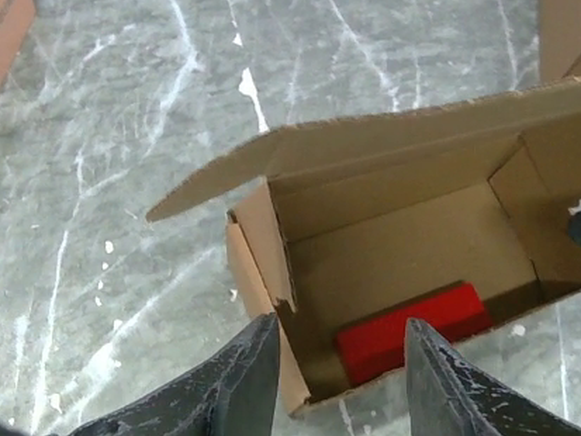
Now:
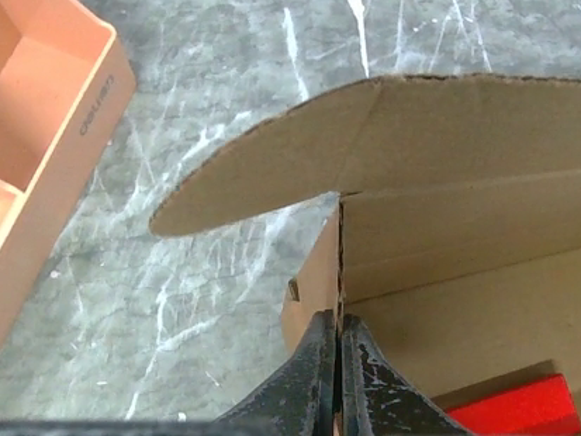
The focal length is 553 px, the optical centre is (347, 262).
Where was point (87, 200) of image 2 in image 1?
[5, 95]
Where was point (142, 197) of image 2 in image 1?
[52, 90]
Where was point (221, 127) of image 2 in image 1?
[112, 36]
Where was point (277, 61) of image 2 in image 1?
out of view
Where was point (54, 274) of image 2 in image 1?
out of view
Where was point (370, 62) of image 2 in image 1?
out of view
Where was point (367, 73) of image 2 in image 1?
out of view
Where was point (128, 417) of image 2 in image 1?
[62, 249]
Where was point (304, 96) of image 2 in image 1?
[177, 11]
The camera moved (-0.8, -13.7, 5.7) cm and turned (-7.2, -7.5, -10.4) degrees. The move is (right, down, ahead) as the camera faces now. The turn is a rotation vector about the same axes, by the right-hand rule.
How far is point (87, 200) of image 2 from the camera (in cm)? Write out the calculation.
Same point in image 1: (5, 95)
Lens distortion: small
With the camera's turn undone = (5, 95) rotated by (7.2, 7.5, 10.4) degrees = (123, -23)
Shift in y = -23 - 200 = -223 px
Pixels from centre = -23 - 262 = -285 px
Depth = (focal length · move down - pixels from centre · move ahead) / shift = (553 · (-13.7) - (-285) · 5.7) / (-223) = (-7576.1 - (-1624.5)) / (-223) = -5951.6 / (-223) = 26.7 cm
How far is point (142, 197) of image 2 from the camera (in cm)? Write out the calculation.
Same point in image 1: (52, 90)
Lens distortion: small
With the camera's turn undone = (52, 90) rotated by (7.2, 7.5, 10.4) degrees = (167, -22)
Shift in y = -22 - 197 = -219 px
Pixels from centre = -22 - 262 = -284 px
Depth = (focal length · move down - pixels from centre · move ahead) / shift = (553 · (-13.7) - (-284) · 5.7) / (-219) = (-7576.1 - (-1618.8)) / (-219) = -5957.3 / (-219) = 27.2 cm
